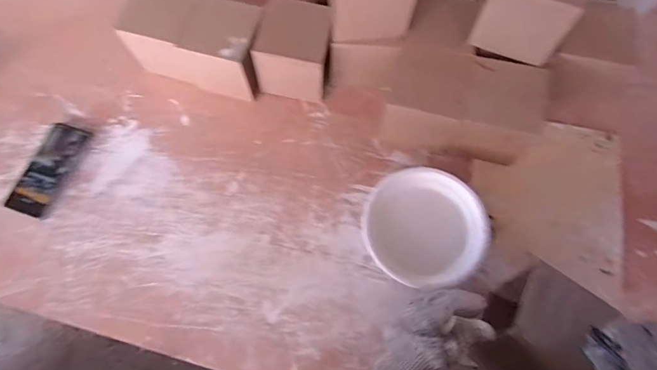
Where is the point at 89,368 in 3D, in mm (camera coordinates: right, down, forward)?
(-761, 583, 1180)

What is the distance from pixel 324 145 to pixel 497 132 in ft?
0.89

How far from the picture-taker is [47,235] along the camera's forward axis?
588 mm

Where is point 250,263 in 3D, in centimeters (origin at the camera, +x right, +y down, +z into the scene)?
(-12.0, 12.1, 57.0)

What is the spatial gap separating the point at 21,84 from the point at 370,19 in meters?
0.64

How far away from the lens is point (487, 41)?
1.767 feet

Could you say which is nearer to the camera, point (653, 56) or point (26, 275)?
point (26, 275)

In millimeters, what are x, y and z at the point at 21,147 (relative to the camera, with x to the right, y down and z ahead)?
(-529, -64, 639)

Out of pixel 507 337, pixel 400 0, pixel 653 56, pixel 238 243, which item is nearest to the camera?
pixel 507 337

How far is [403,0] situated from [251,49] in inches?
9.39

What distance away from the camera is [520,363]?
41.2 centimetres

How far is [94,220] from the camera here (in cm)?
59.8

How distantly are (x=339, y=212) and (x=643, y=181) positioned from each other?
19.24 inches

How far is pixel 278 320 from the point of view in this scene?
0.54m

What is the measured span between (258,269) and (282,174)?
15.9cm

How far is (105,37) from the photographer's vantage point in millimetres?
717

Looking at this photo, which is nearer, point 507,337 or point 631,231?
point 507,337

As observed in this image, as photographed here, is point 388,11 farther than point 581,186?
No

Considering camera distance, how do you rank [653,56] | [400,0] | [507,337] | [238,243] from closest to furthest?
[507,337]
[400,0]
[238,243]
[653,56]

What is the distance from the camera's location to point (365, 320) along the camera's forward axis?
1.771 feet

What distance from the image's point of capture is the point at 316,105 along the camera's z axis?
2.166ft

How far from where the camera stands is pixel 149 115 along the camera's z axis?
0.67 meters

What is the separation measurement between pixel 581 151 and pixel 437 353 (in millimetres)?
440
